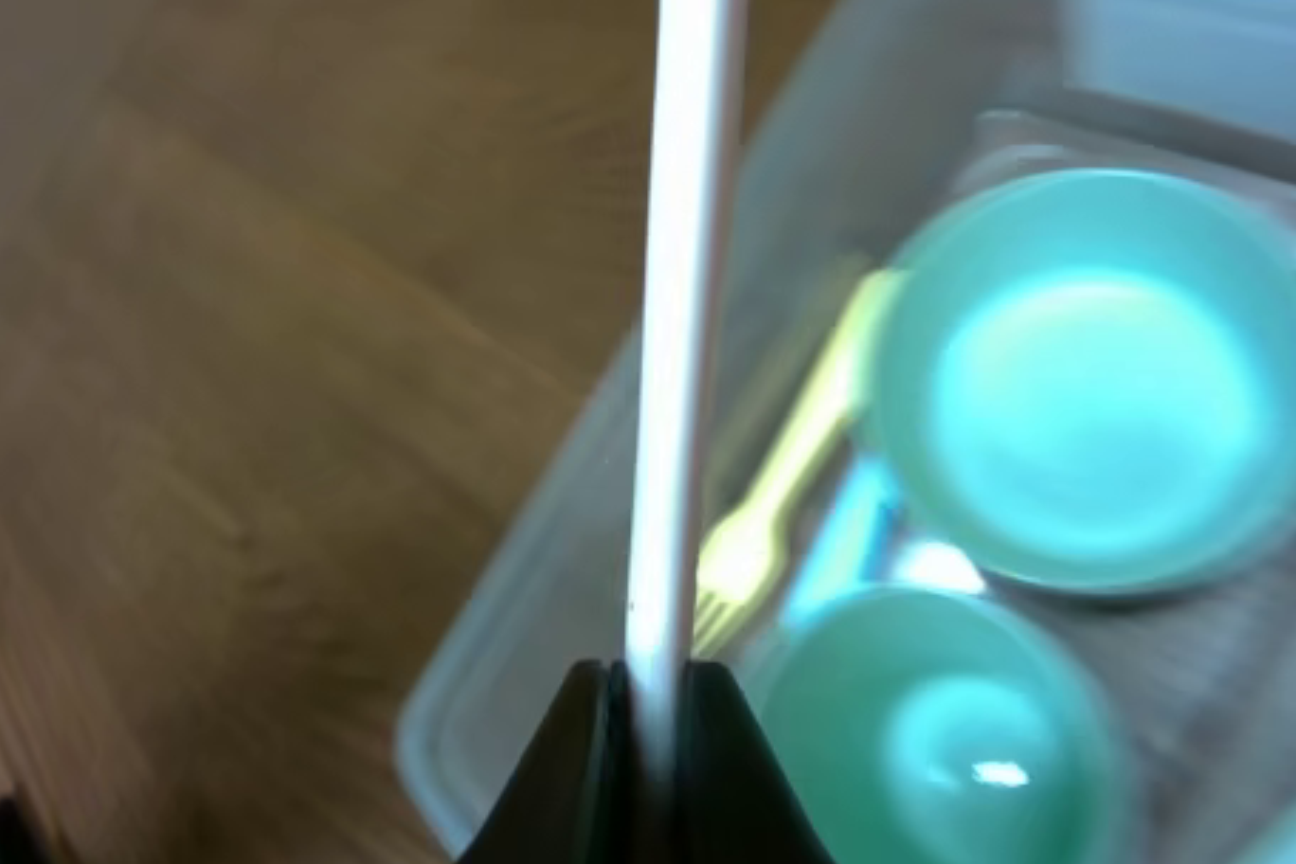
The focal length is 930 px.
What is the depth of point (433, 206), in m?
0.509
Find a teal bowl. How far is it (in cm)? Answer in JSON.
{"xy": [1104, 370], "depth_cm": 28.9}
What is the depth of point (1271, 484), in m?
0.231
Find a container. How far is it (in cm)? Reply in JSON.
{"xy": [1294, 61], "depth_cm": 25.0}
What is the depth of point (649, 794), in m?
0.079
